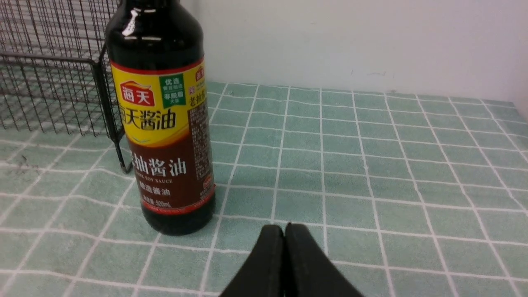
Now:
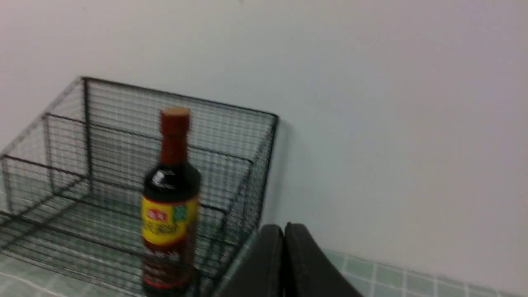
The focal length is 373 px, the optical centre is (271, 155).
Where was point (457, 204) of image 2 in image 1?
out of view
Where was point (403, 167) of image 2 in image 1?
out of view
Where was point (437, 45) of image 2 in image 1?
out of view
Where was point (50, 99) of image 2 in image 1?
out of view
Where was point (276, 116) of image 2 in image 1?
out of view
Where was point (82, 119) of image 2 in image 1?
out of view
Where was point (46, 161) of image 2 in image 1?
out of view
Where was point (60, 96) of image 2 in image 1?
out of view
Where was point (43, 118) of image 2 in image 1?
out of view
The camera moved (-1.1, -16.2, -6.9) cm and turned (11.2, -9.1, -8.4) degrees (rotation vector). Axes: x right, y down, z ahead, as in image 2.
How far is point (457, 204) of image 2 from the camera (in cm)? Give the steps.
In image 1: out of view, so can't triangulate
Depth by eye ≈ 56.2 cm
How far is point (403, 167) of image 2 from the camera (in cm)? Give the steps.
In image 1: out of view, so can't triangulate
Depth by eye ≈ 56.5 cm
